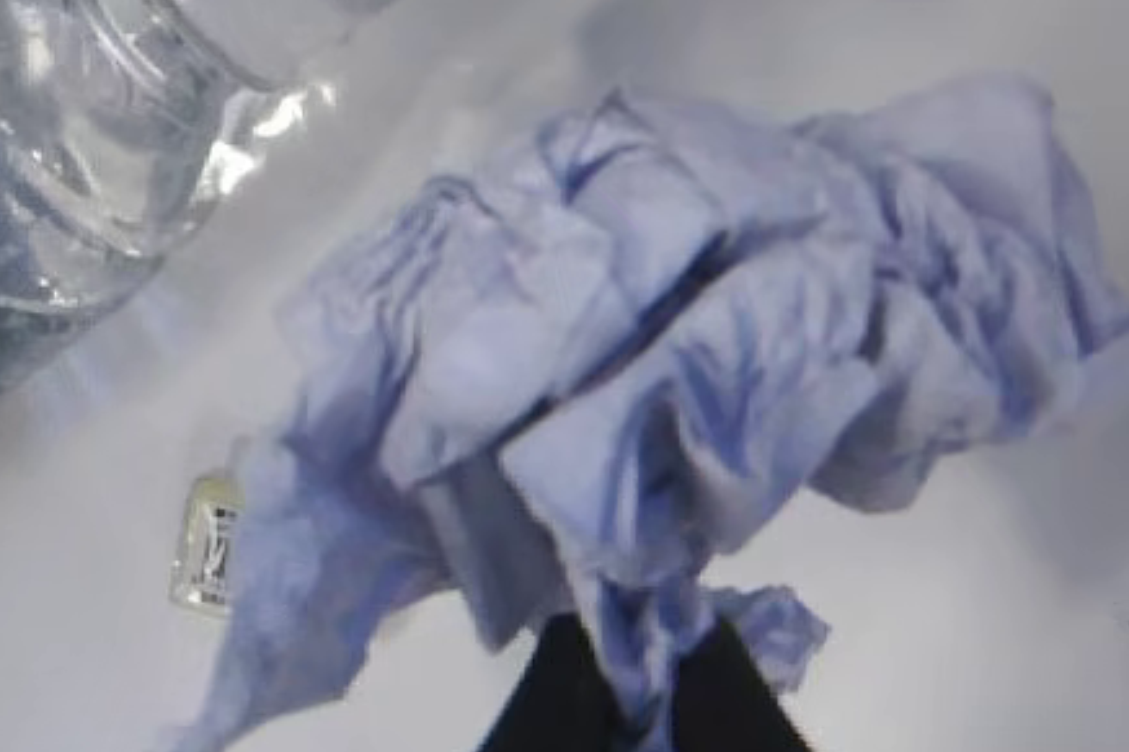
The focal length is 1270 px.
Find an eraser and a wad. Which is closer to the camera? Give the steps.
Eraser: pixel (207, 538), depth: about 20.4 cm
Wad: pixel (716, 334), depth: about 9.6 cm
Depths: 9.6 < 20.4
Closer: wad
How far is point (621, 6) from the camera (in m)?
0.196
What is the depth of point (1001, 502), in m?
0.182
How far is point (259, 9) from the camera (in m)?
0.176
